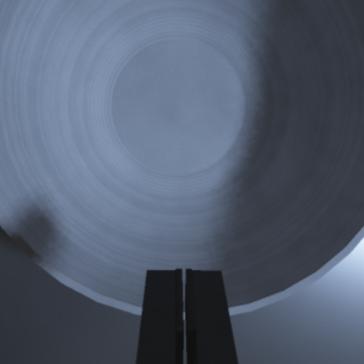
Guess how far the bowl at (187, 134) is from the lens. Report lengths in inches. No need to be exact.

~8 inches

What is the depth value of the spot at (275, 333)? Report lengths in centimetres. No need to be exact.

~23 centimetres

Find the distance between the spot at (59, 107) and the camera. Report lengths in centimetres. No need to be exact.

~19 centimetres

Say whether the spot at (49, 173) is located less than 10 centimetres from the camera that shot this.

No

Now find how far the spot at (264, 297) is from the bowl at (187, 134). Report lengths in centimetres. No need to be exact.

~9 centimetres

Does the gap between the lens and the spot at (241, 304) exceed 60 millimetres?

Yes

